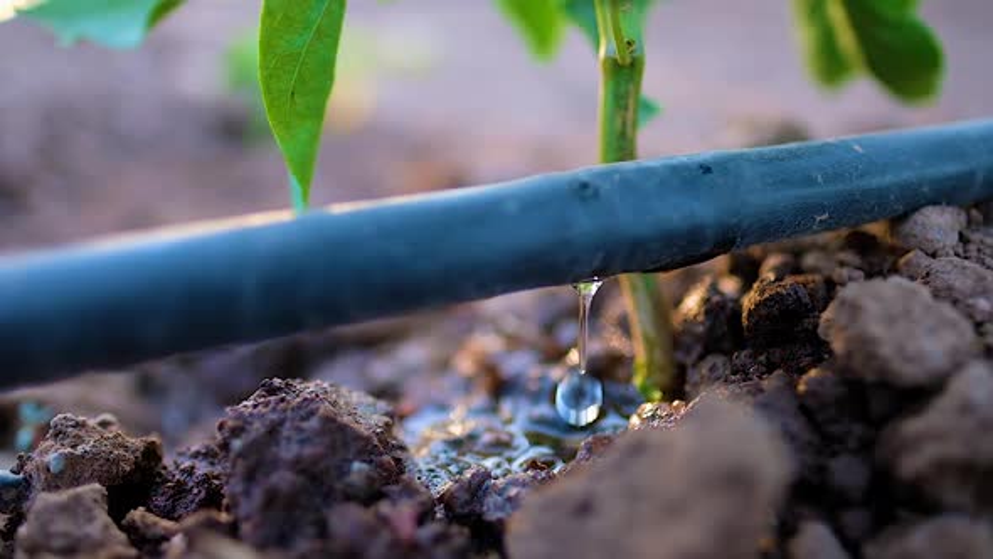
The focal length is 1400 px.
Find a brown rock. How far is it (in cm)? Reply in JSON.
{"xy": [305, 458], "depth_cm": 15.7}
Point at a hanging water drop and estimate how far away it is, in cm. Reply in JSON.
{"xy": [576, 379], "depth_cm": 20.9}
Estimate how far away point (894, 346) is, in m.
0.148
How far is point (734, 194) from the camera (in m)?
0.162
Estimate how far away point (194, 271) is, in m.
0.141
